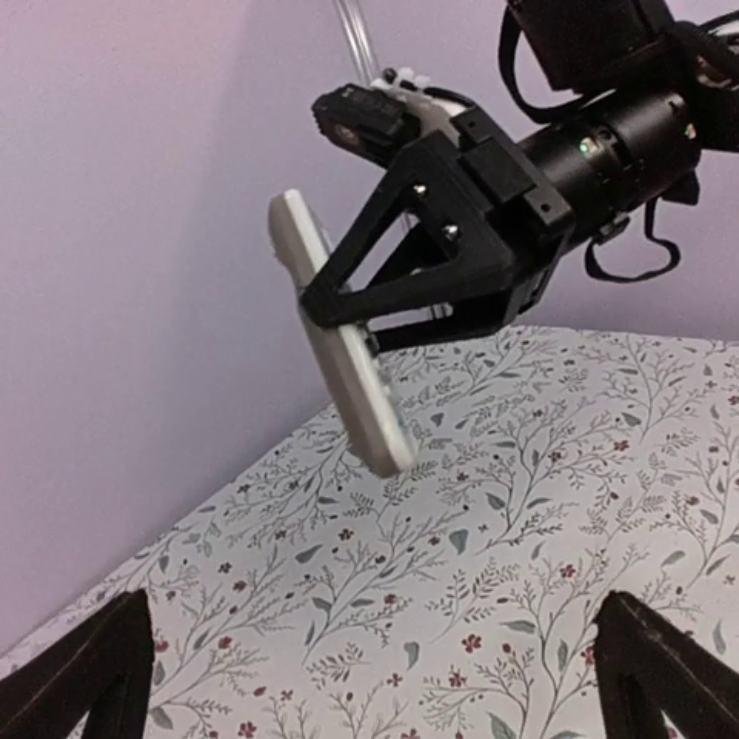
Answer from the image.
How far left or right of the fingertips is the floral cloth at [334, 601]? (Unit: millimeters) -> left 37
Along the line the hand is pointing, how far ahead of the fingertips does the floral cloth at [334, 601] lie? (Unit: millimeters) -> 256
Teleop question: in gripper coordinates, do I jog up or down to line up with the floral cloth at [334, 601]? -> down
